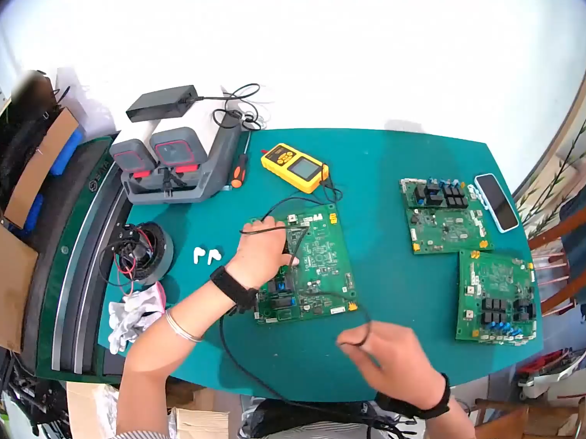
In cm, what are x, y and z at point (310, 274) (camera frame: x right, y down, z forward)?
(2.9, 9.3, 39.5)

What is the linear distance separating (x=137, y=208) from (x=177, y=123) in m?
0.269

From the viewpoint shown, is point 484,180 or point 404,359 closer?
point 404,359

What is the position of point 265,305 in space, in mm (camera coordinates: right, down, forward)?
(-46, 141, 367)

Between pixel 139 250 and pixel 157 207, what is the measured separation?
0.517ft

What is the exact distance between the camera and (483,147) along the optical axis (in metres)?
0.497

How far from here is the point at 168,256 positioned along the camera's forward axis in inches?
16.31

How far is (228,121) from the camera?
19.93 inches

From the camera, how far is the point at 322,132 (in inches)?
22.16

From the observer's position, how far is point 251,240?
1.053 feet

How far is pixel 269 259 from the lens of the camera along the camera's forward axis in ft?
1.016

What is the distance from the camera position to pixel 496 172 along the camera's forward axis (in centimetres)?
45.4

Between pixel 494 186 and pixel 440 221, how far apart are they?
1.074ft

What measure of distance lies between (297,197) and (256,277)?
21.4 centimetres

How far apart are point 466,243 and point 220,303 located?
44.8 cm

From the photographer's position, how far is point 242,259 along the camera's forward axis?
0.290 m

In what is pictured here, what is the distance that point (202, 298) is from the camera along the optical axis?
0.845 feet

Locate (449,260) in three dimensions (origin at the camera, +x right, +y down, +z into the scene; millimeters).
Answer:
(287, 76, 364)

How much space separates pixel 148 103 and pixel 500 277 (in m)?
0.793
